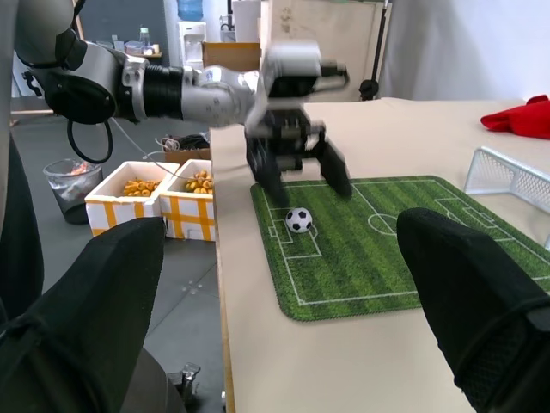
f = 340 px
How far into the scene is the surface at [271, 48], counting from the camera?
It's about 284 mm away.
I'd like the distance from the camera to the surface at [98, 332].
I'd say 62 mm.
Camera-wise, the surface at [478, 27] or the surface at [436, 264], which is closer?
The surface at [436, 264] is in front.
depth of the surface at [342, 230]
The surface at [342, 230] sits about 305 mm away.
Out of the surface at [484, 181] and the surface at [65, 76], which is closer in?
That would be the surface at [65, 76].
